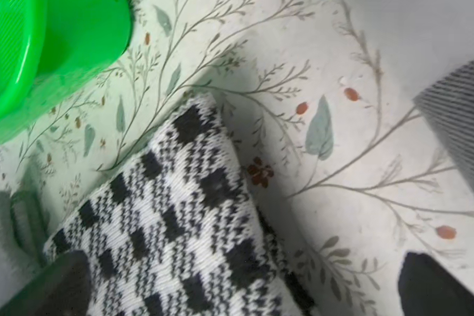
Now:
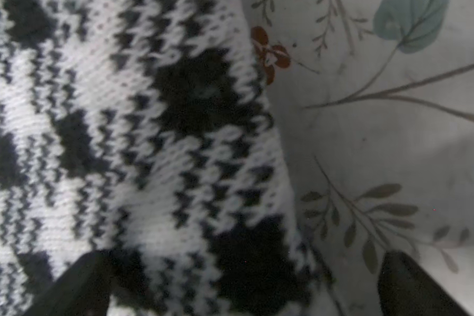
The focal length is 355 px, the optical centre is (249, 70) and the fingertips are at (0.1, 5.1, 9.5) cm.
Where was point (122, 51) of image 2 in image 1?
[187, 174]
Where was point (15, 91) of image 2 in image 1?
[144, 202]
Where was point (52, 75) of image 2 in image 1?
[161, 190]
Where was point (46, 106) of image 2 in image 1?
[158, 207]
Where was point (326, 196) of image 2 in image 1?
[305, 251]
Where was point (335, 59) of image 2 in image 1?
[293, 168]
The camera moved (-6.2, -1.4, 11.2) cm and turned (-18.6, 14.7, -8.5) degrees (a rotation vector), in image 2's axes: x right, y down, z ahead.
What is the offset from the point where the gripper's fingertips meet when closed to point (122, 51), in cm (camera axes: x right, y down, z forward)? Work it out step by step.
Match in image 1: (187, 174)
Lens distortion: small
Corrected for the turn = (187, 174) rotated by (18.6, -14.7, 8.5) degrees = (83, 42)
Disparity in x = 83 − 122 = -39 px
Pixels from centre = 83 − 249 = -166 px
Depth = (focal length × move right − pixels from centre × move ahead) ÷ disparity = (355 × (-6.2) − (-166) × 11.2) ÷ (-39) = (-2201 − (-1859.2)) ÷ (-39) = -341.8 ÷ (-39) = 8.8 cm
Right of the camera = (x − centre x) × depth ÷ focal length = (122 − 249) × 8.8 ÷ 355 = -3.1 cm
Down from the camera = (y − centre y) × depth ÷ focal length = (51 − 70) × 8.8 ÷ 355 = -0.5 cm
From the fingertips = (right, down, depth) − fingertips = (-3.1, -0.5, 8.8) − (0.1, 5.1, 9.5) = (-3.2, -5.6, -0.7) cm
Is that point where the fingertips would close? no
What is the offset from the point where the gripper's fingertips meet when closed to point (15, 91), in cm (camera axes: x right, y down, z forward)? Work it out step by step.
Match in image 1: (144, 202)
Lens distortion: small, but non-square pixels can throw off triangulation
Depth by eye ≈ 10.8 cm
Right of the camera = (x − centre x) × depth ÷ focal length = (15 − 249) × 10.8 ÷ 355 = -7.1 cm
Down from the camera = (y − centre y) × depth ÷ focal length = (91 − 70) × 10.8 ÷ 355 = 0.6 cm
From the fingertips = (right, down, depth) − fingertips = (-7.1, 0.6, 10.8) − (0.1, 5.1, 9.5) = (-7.2, -4.5, 1.3) cm
Is that point where the fingertips would close? no
